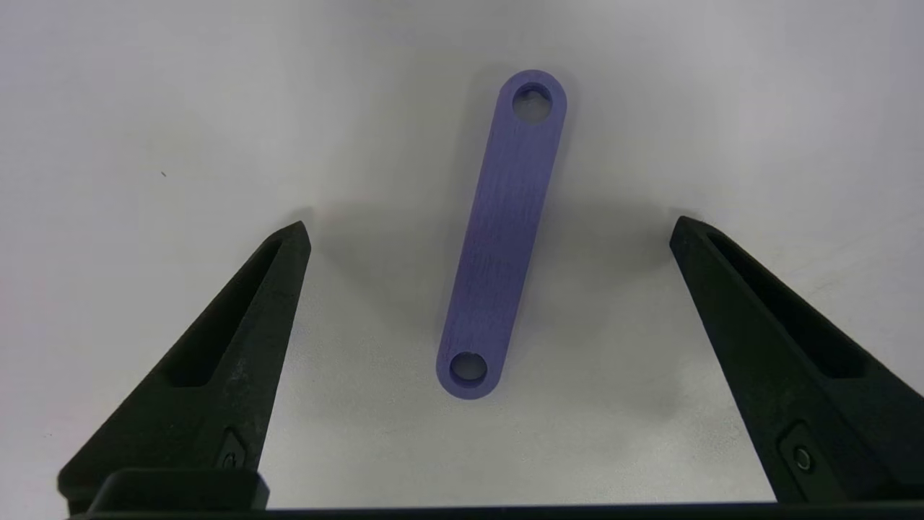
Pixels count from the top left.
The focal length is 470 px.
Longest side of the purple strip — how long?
approx. 3.5 inches
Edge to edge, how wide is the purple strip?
approx. 0.7 inches
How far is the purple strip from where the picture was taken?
approx. 4.7 inches
